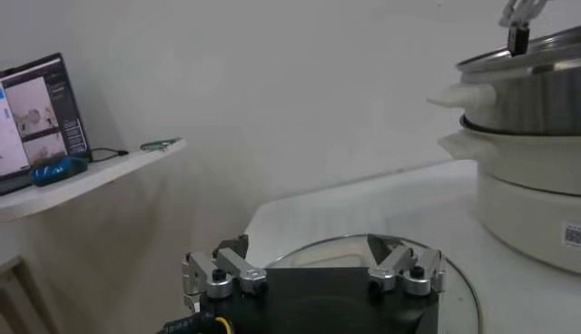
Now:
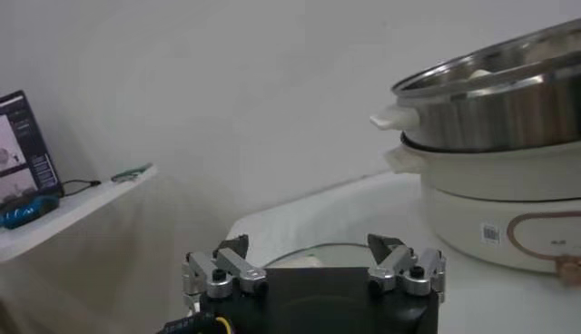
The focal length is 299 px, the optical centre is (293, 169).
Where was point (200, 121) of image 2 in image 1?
[232, 97]
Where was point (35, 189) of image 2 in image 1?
[65, 153]
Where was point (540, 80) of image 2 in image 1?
out of view
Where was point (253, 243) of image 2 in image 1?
[279, 228]
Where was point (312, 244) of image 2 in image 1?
[345, 234]
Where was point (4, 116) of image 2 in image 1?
[41, 78]
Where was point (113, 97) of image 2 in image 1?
[148, 67]
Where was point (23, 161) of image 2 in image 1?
[55, 124]
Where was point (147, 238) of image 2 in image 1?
[169, 214]
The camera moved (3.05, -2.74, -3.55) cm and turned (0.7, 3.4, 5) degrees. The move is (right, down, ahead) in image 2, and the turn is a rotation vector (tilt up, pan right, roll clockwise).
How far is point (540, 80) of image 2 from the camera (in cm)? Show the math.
Same point in image 1: out of view, so can't triangulate
Depth by eye ≈ 24.1 cm
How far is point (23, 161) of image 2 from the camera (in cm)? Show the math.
Same point in image 1: (55, 124)
Lens distortion: small
With the camera's turn undone = (55, 124) rotated by (-0.7, -3.4, -5) degrees = (22, 148)
Shift in y = 148 - 161 = -13 px
Pixels from centre = 148 - 169 = -21 px
Depth = (focal length · move down - pixels from centre · move ahead) / shift = (299 · (-2.74) - (-21) · (-3.55)) / (-13) = (-819.26 - 74.55) / (-13) = -893.81 / (-13) = 68.8 cm
